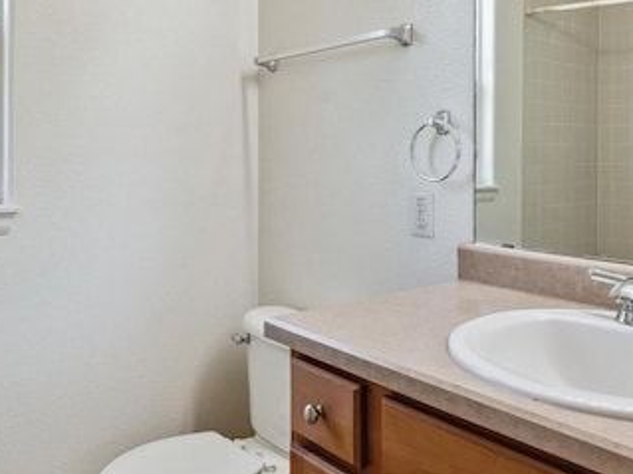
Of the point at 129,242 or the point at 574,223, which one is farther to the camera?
the point at 129,242

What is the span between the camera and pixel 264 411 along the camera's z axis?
191 cm

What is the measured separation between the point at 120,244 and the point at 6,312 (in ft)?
1.16

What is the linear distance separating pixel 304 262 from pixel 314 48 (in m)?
0.68

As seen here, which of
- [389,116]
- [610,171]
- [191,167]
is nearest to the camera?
[610,171]

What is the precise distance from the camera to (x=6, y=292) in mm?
1728

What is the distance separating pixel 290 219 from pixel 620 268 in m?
1.08

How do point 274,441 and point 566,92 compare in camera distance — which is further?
point 274,441

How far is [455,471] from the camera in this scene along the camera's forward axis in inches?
34.6

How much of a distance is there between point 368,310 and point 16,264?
1048 mm

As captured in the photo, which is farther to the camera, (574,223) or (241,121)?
(241,121)

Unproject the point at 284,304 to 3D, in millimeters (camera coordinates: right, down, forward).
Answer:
(-106, 217, 2119)

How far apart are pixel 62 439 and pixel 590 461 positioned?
5.19 ft

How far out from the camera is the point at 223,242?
84.5 inches

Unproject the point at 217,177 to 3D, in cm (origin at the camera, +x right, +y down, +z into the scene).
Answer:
(-34, -21, 211)

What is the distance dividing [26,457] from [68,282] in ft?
1.59

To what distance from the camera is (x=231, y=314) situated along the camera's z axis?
219cm

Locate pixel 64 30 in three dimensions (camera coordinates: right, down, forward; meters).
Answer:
(-0.72, -0.59, 1.73)

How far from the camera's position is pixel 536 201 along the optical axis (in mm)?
1425

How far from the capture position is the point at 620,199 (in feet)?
4.24

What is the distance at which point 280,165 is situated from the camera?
2.10m

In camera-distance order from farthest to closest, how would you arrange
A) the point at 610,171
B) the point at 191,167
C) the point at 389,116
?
the point at 191,167
the point at 389,116
the point at 610,171

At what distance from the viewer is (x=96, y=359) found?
1903 millimetres
